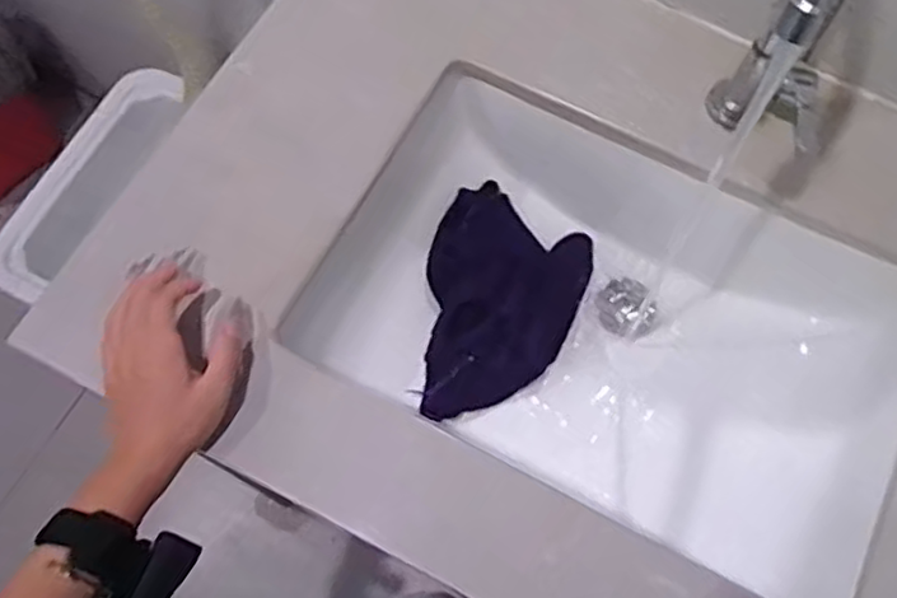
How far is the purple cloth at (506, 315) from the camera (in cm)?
76.9
